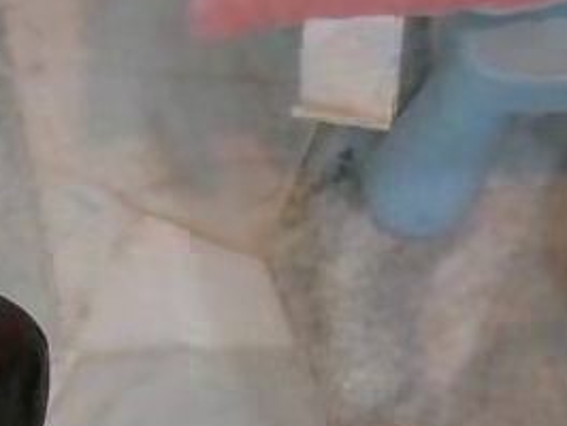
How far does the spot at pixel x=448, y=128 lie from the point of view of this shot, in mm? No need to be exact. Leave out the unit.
578

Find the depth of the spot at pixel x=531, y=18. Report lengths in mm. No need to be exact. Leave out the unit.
395

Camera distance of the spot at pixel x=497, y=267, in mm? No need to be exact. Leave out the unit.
681

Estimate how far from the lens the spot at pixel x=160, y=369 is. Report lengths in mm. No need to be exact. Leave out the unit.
684

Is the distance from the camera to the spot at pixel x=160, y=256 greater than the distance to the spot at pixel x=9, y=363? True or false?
True

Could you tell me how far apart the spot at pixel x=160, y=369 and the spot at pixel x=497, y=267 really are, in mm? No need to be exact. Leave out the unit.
277

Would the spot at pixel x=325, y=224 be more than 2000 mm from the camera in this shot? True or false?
False

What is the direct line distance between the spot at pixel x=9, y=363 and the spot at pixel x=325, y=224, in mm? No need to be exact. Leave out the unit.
609

